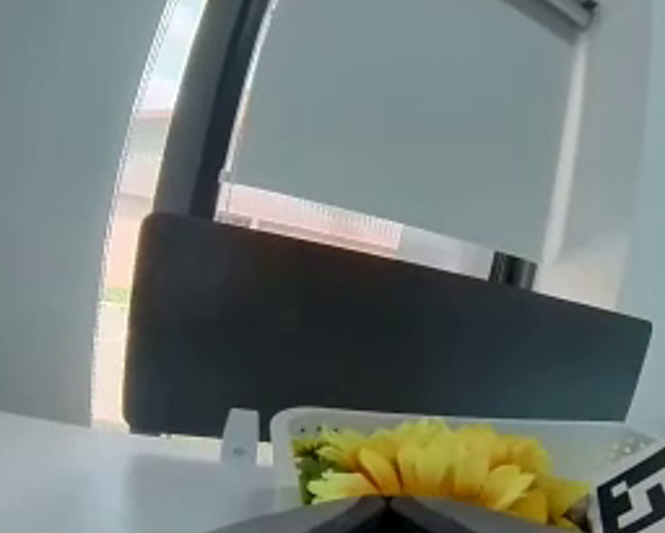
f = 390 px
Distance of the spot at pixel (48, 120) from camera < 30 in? yep
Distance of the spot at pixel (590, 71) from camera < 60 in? yep
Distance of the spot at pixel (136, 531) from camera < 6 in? nope
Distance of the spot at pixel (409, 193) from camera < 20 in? nope
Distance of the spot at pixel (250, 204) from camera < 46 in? yep
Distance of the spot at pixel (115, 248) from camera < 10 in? nope
